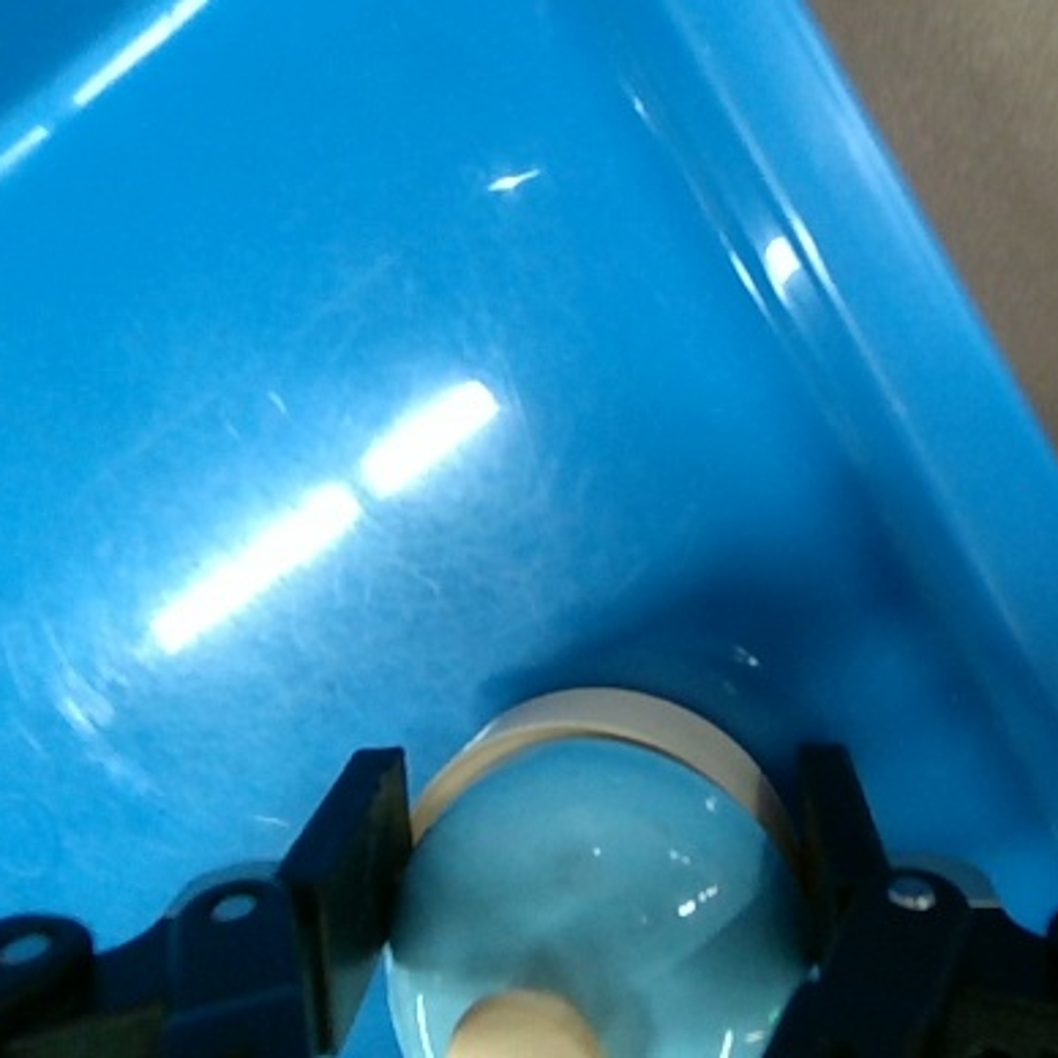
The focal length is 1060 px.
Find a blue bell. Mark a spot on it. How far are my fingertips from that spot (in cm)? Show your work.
Where the fingertips would meet: pixel (599, 792), depth ≈ 16.4 cm
Blue bell: pixel (582, 925), depth ≈ 11.7 cm
Forward = object depth − fingertip depth = 11.7 − 16.4 = -4.7 cm
Right of the fingertips ≈ 0.1 cm
Down from the fingertips ≈ -0.2 cm
Distance = √(forward² + right² + down²) = √((-4.7)² + 0.1² + (-0.2)²) = 4.7 cm
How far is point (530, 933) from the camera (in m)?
0.117
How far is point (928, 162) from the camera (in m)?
0.144
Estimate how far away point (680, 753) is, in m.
0.136
